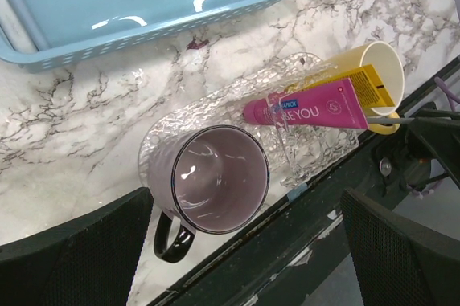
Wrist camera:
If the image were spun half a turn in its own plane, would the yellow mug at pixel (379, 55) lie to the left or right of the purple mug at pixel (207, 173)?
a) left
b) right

a)

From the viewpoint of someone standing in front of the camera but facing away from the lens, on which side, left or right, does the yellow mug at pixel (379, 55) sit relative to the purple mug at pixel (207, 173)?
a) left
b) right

b)

